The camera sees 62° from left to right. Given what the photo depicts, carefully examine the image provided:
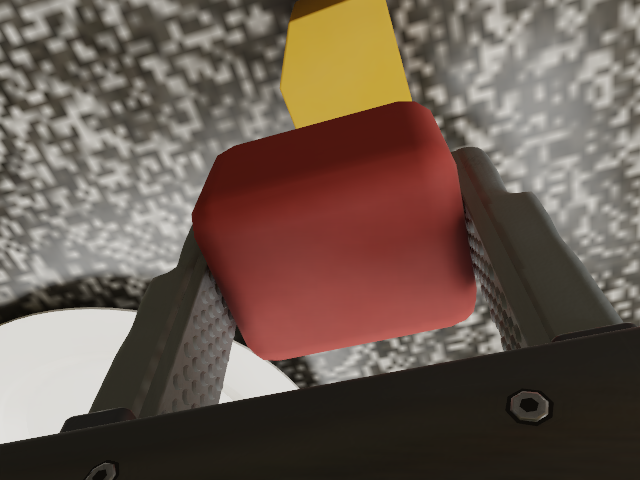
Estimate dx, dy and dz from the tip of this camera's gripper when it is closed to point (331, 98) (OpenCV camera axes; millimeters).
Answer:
(-1, -50, 69)

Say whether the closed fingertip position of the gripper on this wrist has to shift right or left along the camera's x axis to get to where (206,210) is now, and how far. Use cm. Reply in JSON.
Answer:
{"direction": "left", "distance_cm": 3.0}

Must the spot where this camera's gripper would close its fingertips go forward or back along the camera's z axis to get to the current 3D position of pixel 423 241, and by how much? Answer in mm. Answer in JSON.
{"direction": "back", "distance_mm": 38}

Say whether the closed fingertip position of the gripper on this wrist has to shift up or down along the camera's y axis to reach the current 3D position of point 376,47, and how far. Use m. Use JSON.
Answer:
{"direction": "up", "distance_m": 0.067}

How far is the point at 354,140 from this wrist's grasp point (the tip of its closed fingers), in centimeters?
3.6

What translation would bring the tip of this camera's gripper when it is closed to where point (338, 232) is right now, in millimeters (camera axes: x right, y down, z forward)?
(-2, 7, -39)

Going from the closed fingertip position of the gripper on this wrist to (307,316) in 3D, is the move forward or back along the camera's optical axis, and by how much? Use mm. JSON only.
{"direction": "back", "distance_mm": 26}

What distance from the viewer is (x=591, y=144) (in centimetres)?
27.8

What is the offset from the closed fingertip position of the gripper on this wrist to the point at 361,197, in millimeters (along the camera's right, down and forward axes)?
(3, 0, -43)

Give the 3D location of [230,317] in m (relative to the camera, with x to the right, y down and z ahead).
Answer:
(-0.022, 0.019, 0.133)

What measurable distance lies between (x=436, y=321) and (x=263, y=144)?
0.060 metres

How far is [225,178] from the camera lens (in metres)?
0.122

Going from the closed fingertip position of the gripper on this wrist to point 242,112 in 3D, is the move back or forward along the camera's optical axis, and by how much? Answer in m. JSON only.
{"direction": "forward", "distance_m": 0.119}

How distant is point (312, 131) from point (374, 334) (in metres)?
0.051

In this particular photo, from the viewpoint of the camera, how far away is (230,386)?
1.175ft

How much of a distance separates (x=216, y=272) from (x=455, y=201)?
0.180ft

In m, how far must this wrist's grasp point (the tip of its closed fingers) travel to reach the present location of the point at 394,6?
0.136

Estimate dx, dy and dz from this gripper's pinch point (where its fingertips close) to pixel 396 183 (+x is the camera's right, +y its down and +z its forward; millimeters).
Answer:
(9, -3, -44)

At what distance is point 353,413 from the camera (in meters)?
0.062

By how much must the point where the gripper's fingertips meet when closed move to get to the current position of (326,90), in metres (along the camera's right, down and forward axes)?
(-0.003, -0.053, 0.067)
